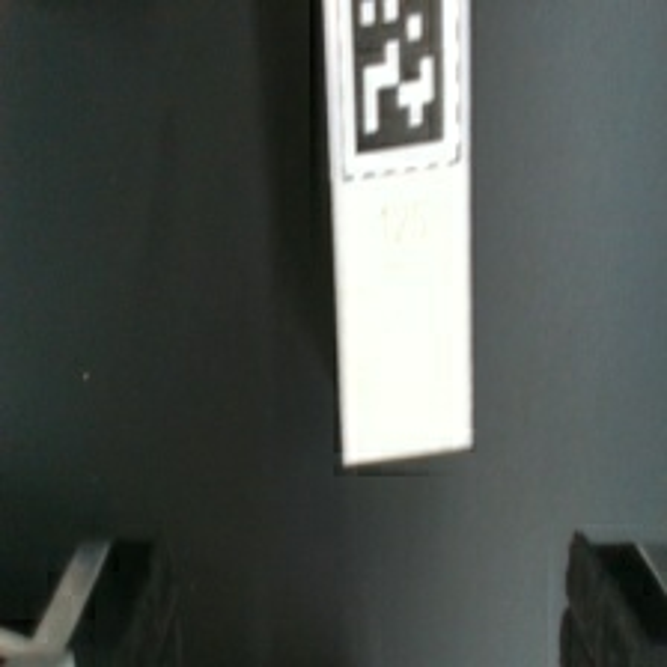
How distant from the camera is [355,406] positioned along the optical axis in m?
0.107

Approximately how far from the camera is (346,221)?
0.104 metres

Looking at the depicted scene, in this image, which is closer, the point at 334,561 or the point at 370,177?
the point at 370,177

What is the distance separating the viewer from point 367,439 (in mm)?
108

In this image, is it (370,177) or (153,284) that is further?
(153,284)

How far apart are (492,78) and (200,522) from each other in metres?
0.111

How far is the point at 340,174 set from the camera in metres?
0.103

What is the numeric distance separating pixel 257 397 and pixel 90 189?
56mm

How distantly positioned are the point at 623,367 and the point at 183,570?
136 millimetres

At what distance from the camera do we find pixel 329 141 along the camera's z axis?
0.339 ft

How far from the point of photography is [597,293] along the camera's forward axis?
0.456 ft

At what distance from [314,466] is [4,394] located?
89 mm

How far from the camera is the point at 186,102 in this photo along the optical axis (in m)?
0.130

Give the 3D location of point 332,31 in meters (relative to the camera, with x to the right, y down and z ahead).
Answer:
(-0.001, -0.036, 0.101)

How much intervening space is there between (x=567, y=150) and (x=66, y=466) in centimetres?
15.3

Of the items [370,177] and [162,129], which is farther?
[162,129]

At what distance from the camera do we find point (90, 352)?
135 millimetres

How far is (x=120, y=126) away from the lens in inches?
5.10

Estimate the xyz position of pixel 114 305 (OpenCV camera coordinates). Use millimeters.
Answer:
(-63, -4, 134)

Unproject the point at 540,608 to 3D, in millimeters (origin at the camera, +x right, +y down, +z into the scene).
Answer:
(62, 49, 145)

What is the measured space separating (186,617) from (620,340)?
13.8 cm
